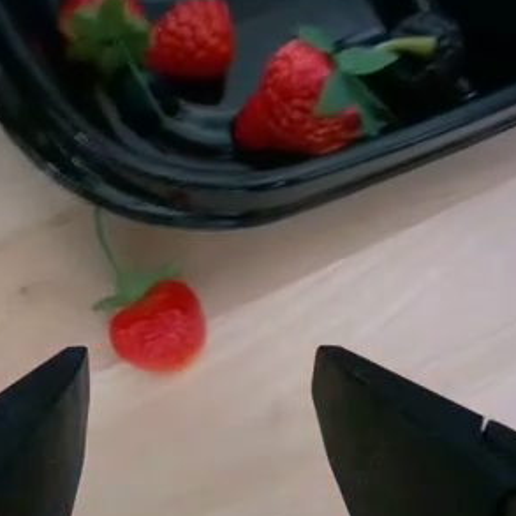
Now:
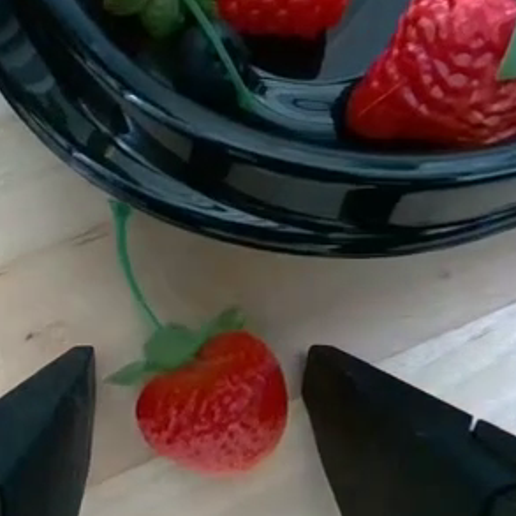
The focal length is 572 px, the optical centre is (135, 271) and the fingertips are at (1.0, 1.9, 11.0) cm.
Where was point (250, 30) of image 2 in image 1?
[171, 73]
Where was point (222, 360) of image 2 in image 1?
[163, 296]
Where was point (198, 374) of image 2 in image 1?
[147, 305]
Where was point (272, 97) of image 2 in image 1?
[188, 119]
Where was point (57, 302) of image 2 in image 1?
[41, 266]
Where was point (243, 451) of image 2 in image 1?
[180, 353]
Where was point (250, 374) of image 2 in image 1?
[181, 304]
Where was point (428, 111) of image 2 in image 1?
[282, 133]
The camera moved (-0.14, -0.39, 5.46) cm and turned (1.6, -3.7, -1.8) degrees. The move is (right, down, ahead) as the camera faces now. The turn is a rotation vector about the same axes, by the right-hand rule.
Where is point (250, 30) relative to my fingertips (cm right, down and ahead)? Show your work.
In image 1: (171, 73)
Lens distortion: small
Without the rotation = (171, 73) rotated by (-1.6, 3.7, 1.8) degrees = (214, 91)
Parallax in y = 91 - 30 = 61 px
Pixels from centre = 91 - 271 = -180 px
Depth = (focal length * move down - pixels from centre * move ahead) / parallax = (572 * (-0.39) - (-180) * 5.46) / 61 = (-223.08 - (-982.8)) / 61 = 759.72 / 61 = 12.5 cm
Right of the camera = (x - centre x) * depth / focal length = (250 - 135) * 12.5 / 572 = 2.5 cm
Down from the camera = (y - centre y) * depth / focal length = (30 - 271) * 12.5 / 572 = -5.3 cm
Offset = (right, down, depth) - fingertips = (2.5, -5.3, 12.5) - (1.0, 1.9, 11.0) = (1.5, -7.2, 1.5) cm
Between the fingers? no
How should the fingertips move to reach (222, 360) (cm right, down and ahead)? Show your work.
In image 1: (163, 296)
Lens distortion: small
Without the rotation = (163, 296) rotated by (-1.6, 3.7, 1.8) degrees = (199, 314)
Parallax in y = 314 - 360 = -46 px
Pixels from centre = 314 - 271 = 43 px
Depth = (focal length * move down - pixels from centre * move ahead) / parallax = (572 * (-0.39) - 43 * 5.46) / (-46) = (-223.08 - 234.78) / (-46) = -457.86 / (-46) = 10.0 cm
Right of the camera = (x - centre x) * depth / focal length = (222 - 135) * 10.0 / 572 = 1.5 cm
Down from the camera = (y - centre y) * depth / focal length = (360 - 271) * 10.0 / 572 = 1.6 cm
Offset = (right, down, depth) - fingertips = (1.5, 1.6, 10.0) - (1.0, 1.9, 11.0) = (0.5, -0.3, -1.0) cm
Between the fingers? yes
